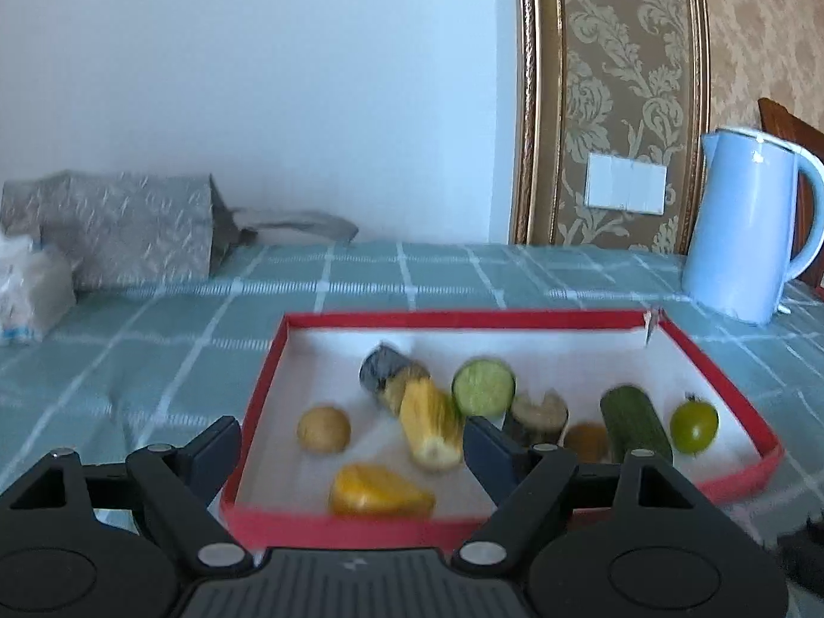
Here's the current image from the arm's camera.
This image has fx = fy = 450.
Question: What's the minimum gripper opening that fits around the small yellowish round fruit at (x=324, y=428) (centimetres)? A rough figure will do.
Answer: 3

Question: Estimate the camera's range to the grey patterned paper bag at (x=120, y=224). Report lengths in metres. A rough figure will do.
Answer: 0.44

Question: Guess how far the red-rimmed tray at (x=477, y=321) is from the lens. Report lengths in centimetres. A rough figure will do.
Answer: 34

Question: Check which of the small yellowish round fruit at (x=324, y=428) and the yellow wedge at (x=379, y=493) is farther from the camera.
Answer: small yellowish round fruit

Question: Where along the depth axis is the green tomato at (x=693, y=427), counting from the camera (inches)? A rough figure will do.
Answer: 8

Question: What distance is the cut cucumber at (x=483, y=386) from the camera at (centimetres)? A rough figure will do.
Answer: 22

